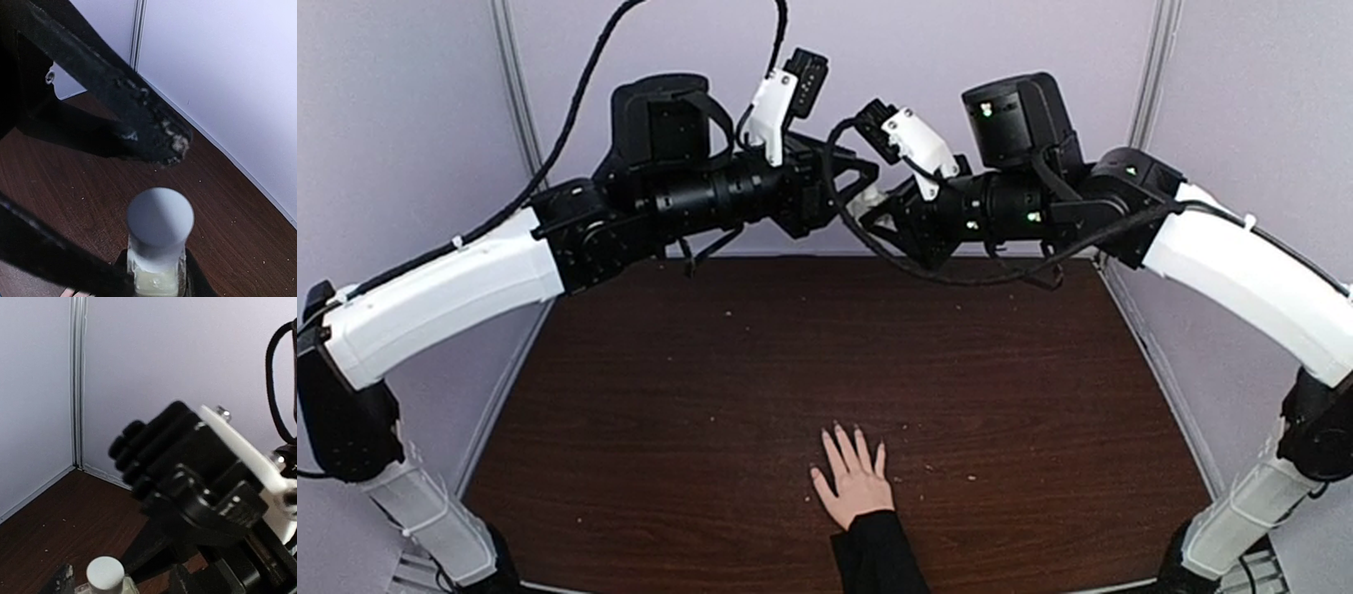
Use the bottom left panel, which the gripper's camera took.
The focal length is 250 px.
For alignment with the bottle at (106, 591), how should the TCP move sideways and vertically in the tool frame? Reply in plain English.
7mm to the left and 7mm down, roughly.
